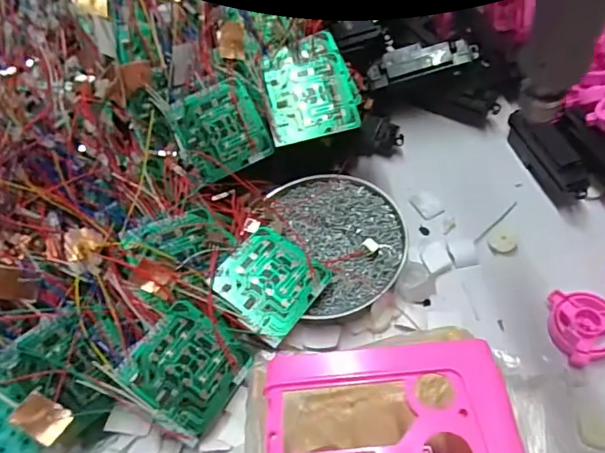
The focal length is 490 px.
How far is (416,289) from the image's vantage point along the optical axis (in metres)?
0.385

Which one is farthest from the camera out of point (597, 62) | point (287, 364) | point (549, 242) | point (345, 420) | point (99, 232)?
point (597, 62)

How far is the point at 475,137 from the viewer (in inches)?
18.73

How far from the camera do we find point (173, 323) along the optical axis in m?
0.357

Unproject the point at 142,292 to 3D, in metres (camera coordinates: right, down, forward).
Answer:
(-0.113, 0.047, 0.359)

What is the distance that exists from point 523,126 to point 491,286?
0.500 ft

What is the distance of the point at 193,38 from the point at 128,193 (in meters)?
0.144

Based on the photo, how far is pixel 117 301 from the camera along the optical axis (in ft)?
1.135

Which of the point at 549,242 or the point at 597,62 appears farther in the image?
the point at 597,62

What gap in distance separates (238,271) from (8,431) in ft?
0.597

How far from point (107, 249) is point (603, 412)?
36.0cm

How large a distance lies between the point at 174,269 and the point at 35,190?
105 millimetres

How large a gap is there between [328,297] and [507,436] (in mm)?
177

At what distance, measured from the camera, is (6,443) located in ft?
1.109

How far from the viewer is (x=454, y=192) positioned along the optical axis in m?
0.440

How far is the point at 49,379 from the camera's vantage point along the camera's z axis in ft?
1.089

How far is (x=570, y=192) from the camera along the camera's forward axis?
39.1cm

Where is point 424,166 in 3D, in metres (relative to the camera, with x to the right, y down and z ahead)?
(0.117, -0.057, 0.464)

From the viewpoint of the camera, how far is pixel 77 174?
0.364 m

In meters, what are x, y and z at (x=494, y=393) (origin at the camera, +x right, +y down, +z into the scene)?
(0.102, 0.089, 0.255)

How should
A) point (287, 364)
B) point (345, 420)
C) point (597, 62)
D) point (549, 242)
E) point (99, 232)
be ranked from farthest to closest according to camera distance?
point (597, 62)
point (549, 242)
point (99, 232)
point (345, 420)
point (287, 364)

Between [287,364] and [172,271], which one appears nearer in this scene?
[287,364]

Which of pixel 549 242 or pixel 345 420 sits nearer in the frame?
pixel 345 420
